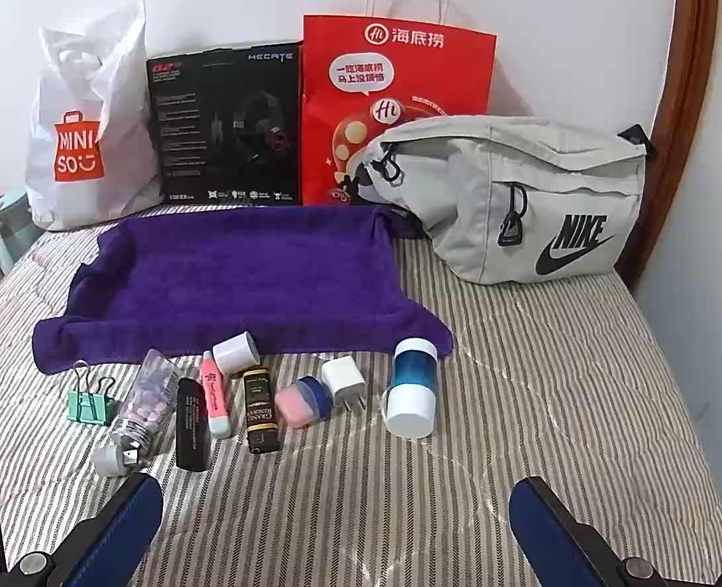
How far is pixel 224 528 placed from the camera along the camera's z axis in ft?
0.73

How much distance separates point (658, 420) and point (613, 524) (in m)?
0.14

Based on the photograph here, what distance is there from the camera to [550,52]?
1.594ft

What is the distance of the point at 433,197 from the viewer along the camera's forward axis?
1.397 feet

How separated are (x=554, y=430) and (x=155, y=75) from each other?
61.5cm

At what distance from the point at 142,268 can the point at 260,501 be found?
0.32 m

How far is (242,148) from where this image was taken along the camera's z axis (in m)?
0.52

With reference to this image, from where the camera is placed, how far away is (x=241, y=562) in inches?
8.07

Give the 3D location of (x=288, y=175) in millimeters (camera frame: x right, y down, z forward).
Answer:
(-97, -165, 541)

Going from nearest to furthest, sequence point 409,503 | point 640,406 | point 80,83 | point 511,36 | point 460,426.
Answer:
point 409,503 < point 460,426 < point 640,406 < point 80,83 < point 511,36

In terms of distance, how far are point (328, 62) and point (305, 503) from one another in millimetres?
452

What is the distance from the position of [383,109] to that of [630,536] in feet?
1.64

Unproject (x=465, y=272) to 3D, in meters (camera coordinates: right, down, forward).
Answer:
(0.117, -0.026, 0.448)

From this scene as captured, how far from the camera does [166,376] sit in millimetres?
293

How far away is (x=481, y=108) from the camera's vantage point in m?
0.46

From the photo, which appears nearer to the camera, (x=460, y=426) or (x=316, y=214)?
(x=460, y=426)

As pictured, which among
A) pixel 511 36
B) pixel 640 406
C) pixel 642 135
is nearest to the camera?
pixel 640 406

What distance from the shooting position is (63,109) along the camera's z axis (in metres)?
0.41

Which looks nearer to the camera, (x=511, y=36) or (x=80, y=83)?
(x=80, y=83)

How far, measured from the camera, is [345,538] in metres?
0.23

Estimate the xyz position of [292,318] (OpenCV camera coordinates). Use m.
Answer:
(-0.056, 0.020, 0.333)

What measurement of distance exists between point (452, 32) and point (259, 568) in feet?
1.81

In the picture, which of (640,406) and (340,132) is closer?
(640,406)
